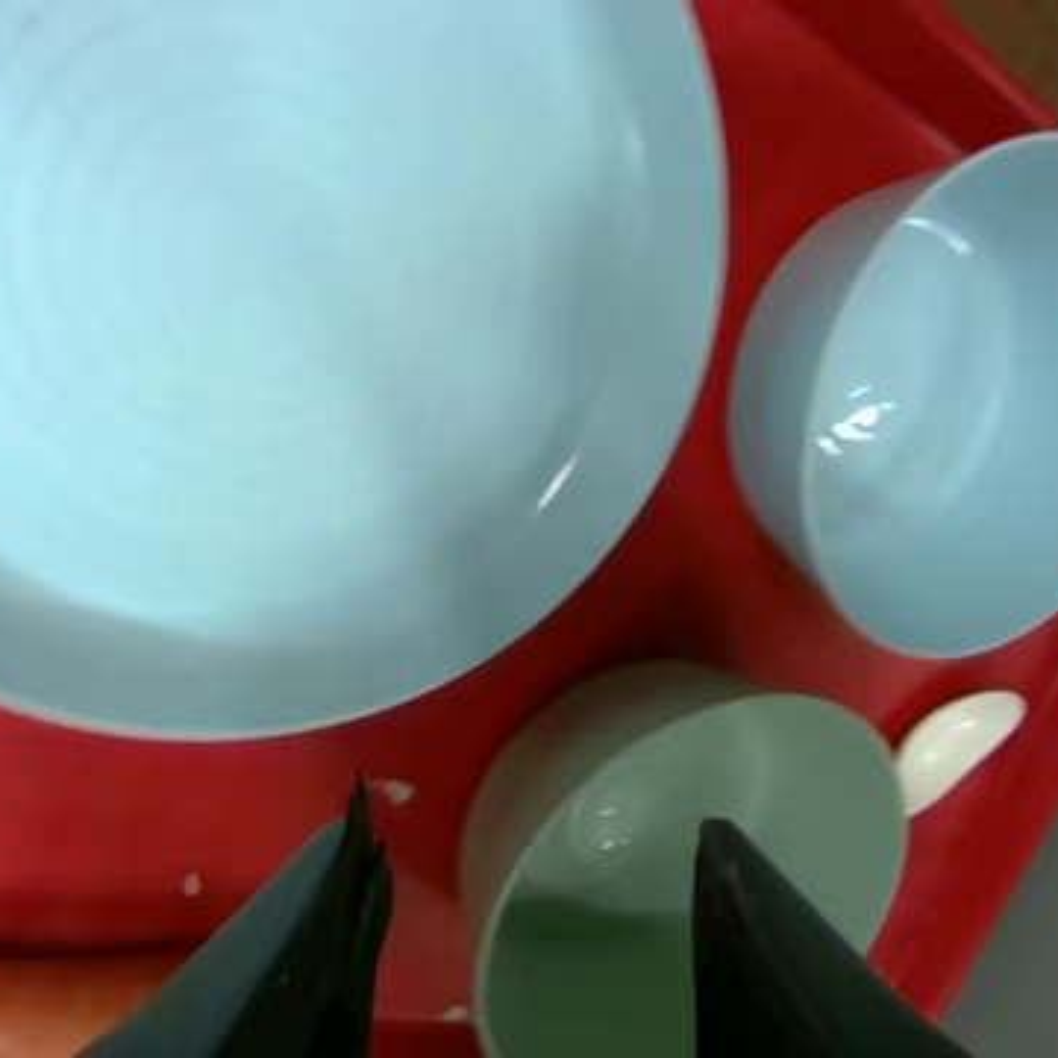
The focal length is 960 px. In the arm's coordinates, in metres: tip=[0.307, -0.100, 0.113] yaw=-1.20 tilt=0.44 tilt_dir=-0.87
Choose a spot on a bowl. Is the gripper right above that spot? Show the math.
Bowl: pixel (574, 862)
Going straight down, the gripper lands at: (298, 520)
Gap right in the picture ≈ 0.068 m
Gap up in the picture ≈ -0.108 m
Picture right, in the arm's axes = (cos(yaw), sin(yaw)) = (cos(-1.20), sin(-1.20)) = (0.362, -0.932)
Picture up, in the arm's axes = (-sin(yaw), cos(yaw)) = (0.932, 0.362)
Move = gap right * picture right + gap up * picture up = 0.068 * (0.362, -0.932) + (-0.108) * (0.932, 0.362) = (-0.076, -0.102) m
Target = tip + move = (0.307, -0.100) + (-0.076, -0.102) = (0.231, -0.202) m
Distance to move = sqrt((-0.076)^2 + (-0.102)^2) = 0.127 m
Lined up (within 0.02 m)? 0.127 >= 0.02, so no
